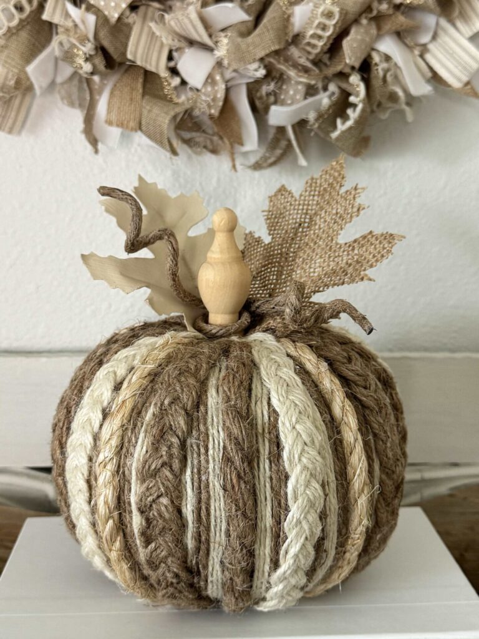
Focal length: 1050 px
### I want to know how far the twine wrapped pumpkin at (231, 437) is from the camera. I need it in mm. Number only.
461

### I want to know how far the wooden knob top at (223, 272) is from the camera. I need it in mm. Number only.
504

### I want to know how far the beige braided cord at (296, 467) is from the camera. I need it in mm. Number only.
464

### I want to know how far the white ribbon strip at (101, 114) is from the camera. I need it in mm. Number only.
601

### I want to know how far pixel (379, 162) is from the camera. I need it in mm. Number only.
643

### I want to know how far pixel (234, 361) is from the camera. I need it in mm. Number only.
479

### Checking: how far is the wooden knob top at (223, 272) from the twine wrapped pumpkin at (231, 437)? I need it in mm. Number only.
86

